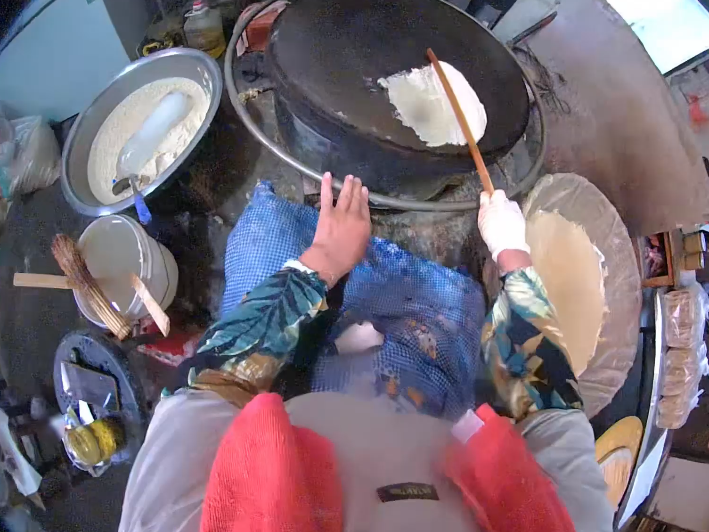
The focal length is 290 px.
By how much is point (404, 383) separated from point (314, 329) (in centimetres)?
15.3

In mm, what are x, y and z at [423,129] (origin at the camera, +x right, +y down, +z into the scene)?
(120, -245, 468)

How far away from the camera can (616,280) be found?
726mm

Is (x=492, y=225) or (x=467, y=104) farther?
(x=467, y=104)

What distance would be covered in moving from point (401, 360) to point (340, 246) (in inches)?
7.16

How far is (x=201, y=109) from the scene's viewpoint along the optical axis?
66.7 centimetres

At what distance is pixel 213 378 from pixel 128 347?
36.4 centimetres

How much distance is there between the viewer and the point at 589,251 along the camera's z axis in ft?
2.476

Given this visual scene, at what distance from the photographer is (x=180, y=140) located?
0.631 m

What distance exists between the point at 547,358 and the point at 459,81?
0.526 metres

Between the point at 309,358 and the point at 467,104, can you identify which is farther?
the point at 467,104

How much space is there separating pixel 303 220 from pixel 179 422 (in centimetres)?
40.5

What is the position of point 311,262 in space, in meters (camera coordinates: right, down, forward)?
(-0.054, -0.005, 0.362)

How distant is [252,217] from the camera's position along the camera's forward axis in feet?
1.579

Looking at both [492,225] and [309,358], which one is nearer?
[309,358]

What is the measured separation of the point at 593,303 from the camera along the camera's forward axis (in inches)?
29.77

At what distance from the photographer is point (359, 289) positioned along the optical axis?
0.536 meters

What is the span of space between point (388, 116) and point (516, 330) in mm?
403

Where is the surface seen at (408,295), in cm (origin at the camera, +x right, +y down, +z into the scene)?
(10.3, 5.6, 54.7)

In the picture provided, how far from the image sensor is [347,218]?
0.407 meters

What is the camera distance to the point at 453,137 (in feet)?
1.565

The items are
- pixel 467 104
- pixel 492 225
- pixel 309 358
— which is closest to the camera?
pixel 309 358

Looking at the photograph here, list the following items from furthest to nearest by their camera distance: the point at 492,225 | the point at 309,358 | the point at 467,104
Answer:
the point at 467,104
the point at 492,225
the point at 309,358
